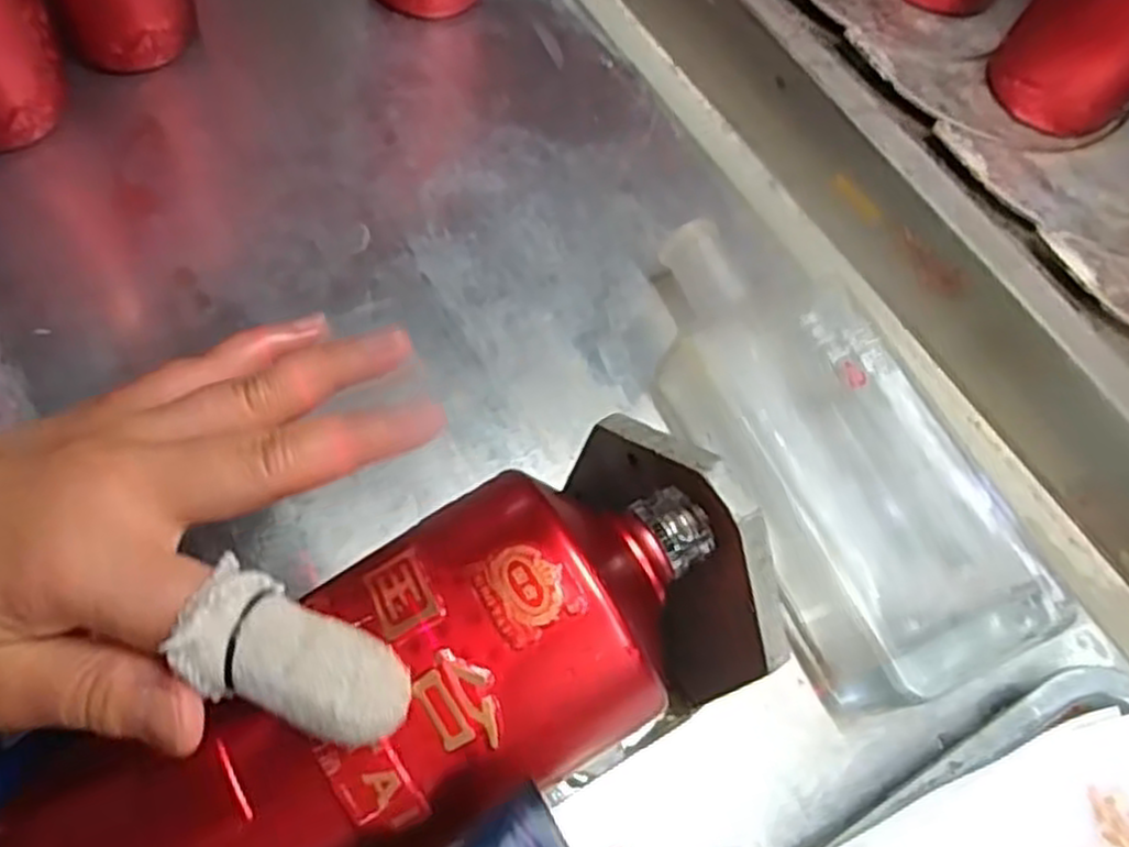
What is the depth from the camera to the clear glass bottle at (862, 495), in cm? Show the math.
Edges: (672, 236), (972, 681)
Real span across the view ≈ 23.9 cm
Apparent span = √((972 − 672)² + (681 − 236)²) = 537 px
Focal length ≈ 850 px
Depth = focal length × real span / apparent span = 850 × 23.9 / 537 = 37.8 cm
